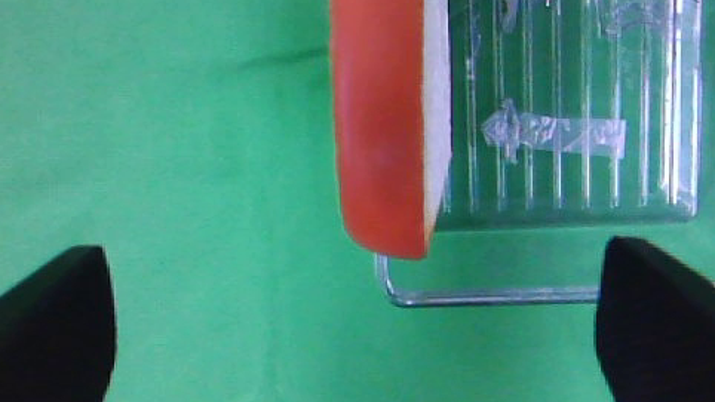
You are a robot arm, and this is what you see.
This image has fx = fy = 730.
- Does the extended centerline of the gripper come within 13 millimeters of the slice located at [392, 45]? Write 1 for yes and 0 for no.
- 0
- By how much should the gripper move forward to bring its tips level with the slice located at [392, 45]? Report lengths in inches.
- 1.5 inches
